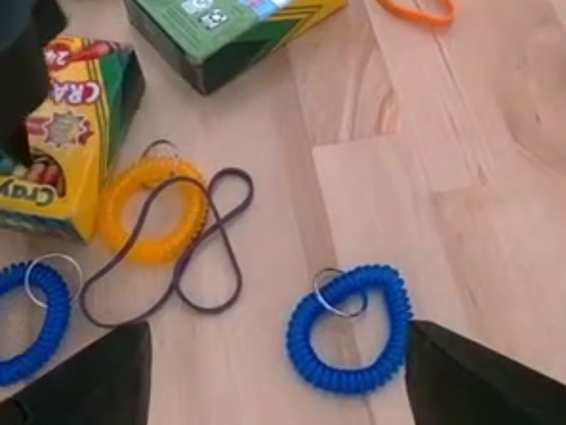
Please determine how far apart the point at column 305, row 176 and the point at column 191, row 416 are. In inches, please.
Straight-line distance, the point at column 305, row 176 to the point at column 191, row 416: 4.7 in.

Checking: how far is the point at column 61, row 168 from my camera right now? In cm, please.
The point at column 61, row 168 appears at a camera distance of 26.6 cm.

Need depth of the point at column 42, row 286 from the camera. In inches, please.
Relative to the camera, the point at column 42, row 286 sits at a depth of 10.2 in.

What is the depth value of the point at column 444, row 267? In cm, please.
From the lens, the point at column 444, row 267 is about 26.8 cm away.

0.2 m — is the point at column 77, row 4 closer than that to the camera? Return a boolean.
false

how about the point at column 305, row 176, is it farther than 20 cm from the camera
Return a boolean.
true

